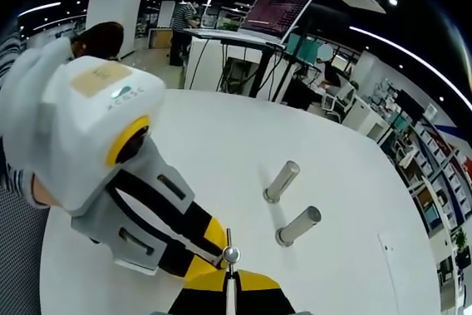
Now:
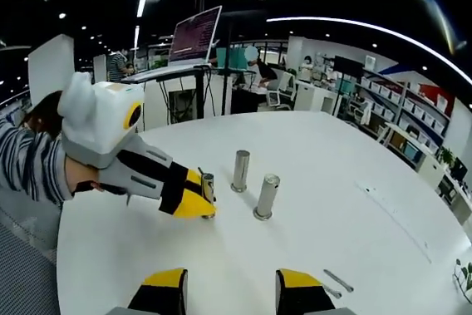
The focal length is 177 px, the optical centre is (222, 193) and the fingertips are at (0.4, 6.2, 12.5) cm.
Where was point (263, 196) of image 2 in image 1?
[294, 223]
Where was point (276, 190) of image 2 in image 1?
[311, 226]
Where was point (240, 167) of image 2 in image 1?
[283, 179]
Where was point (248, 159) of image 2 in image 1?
[295, 175]
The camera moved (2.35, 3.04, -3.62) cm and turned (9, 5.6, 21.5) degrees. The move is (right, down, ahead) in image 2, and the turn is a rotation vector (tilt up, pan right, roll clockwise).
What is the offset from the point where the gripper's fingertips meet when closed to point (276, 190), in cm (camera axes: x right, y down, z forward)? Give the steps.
Match in image 1: (311, 226)
Lens distortion: significant, but it mostly cancels in the depth
Corrected for the turn = (311, 226) rotated by (-9, -5.6, -21.5) degrees = (303, 221)
Disparity in y = 221 - 190 = 31 px
Pixels from centre = 221 - 193 = 28 px
Depth = (focal length * move down - pixels from centre * move ahead) / disparity = (177 * 3.04 - 28 * (-3.62)) / 31 = (538.08 - (-101.36)) / 31 = 639.44 / 31 = 20.6 cm
Right of the camera ~ 6.5 cm
Down from the camera ~ -0.3 cm
Offset = (right, down, depth) - fingertips = (6.5, -0.3, 20.6) - (0.4, 6.2, 12.5) = (6.1, -6.5, 8.1) cm
Between the fingers? no
